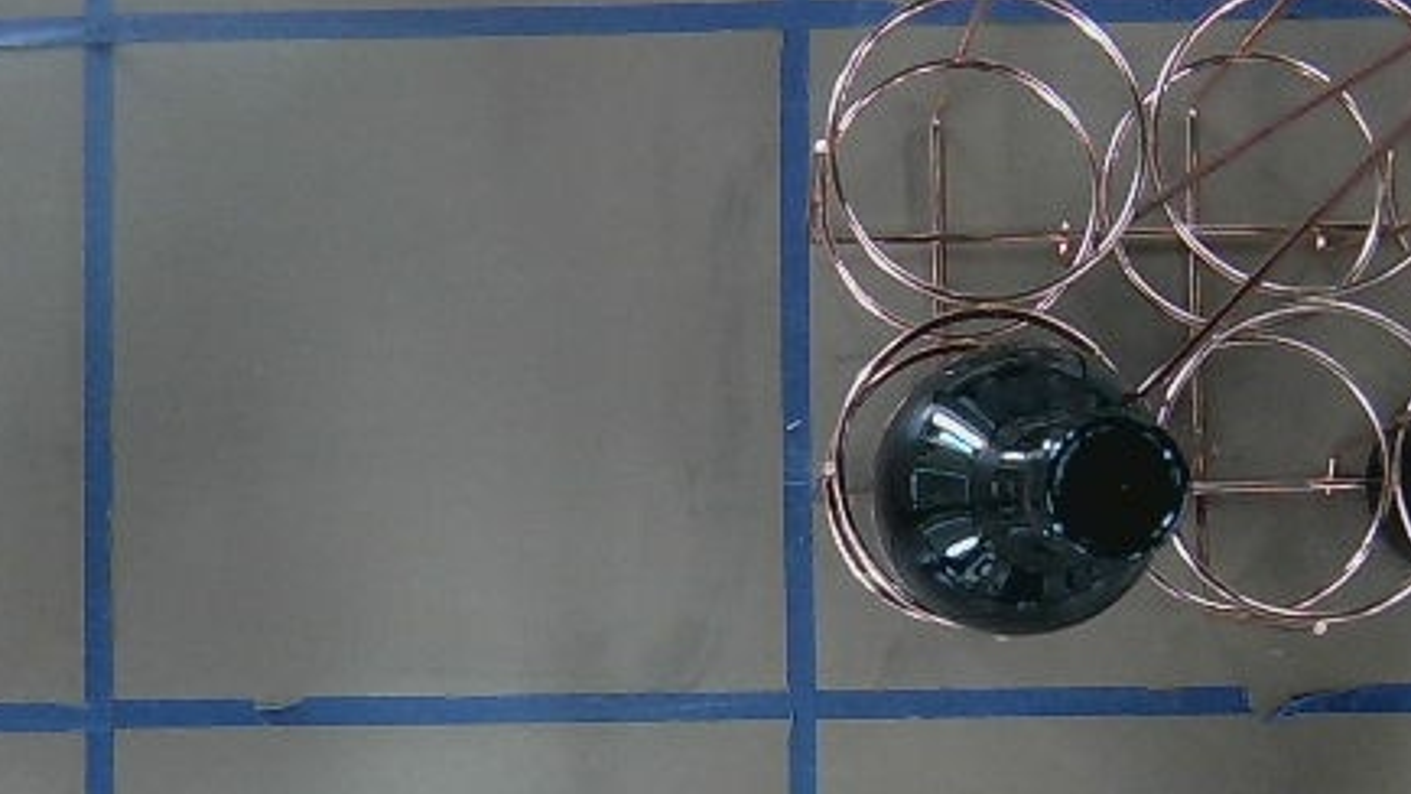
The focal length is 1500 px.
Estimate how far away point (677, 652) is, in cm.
52.1
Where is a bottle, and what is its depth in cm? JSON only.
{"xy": [1028, 489], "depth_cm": 27.8}
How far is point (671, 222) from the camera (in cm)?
52.1
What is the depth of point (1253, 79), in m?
0.52
